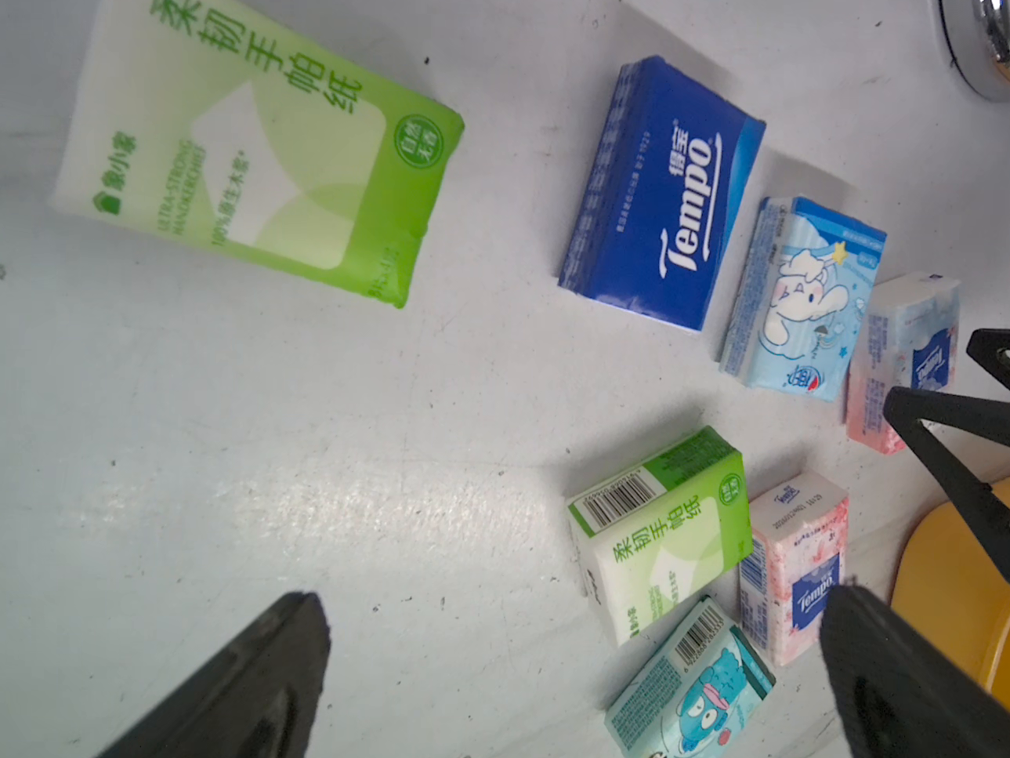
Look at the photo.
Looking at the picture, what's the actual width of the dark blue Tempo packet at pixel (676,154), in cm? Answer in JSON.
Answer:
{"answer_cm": 5.2}
